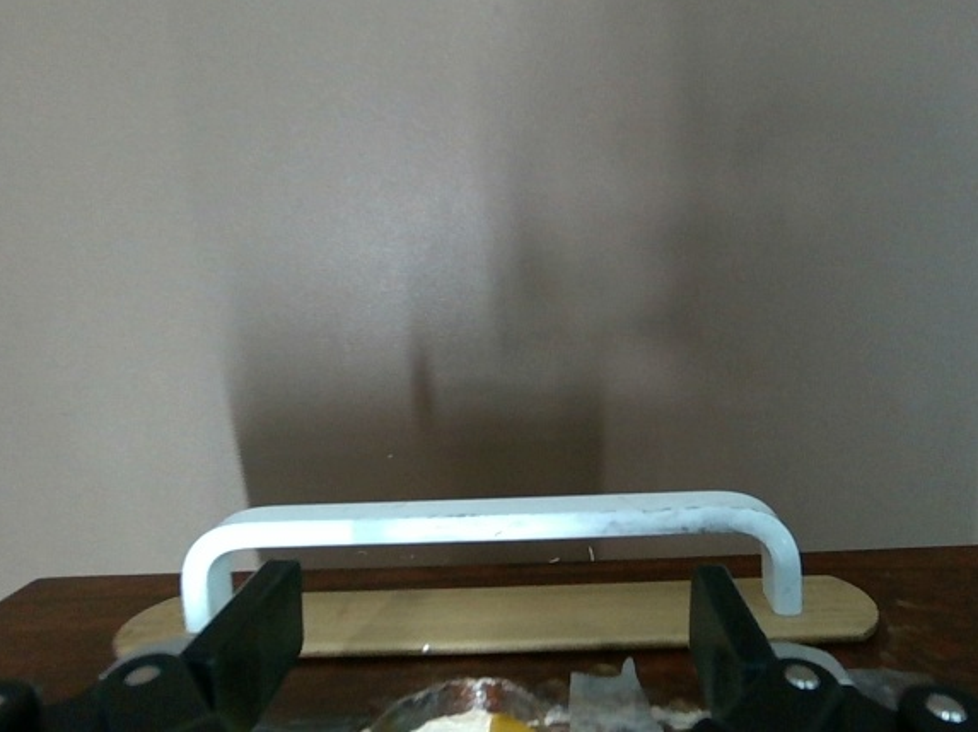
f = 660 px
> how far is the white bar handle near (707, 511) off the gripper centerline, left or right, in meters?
right 0.056
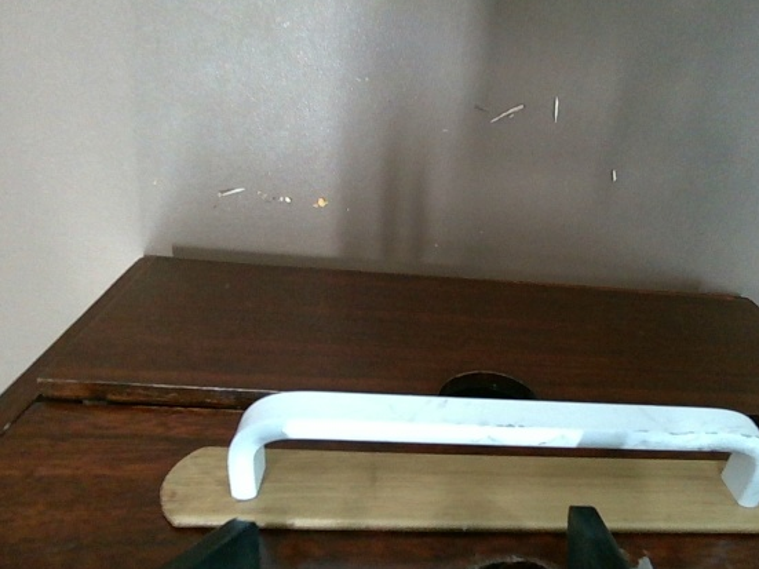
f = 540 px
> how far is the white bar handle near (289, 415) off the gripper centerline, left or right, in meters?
left 0.031
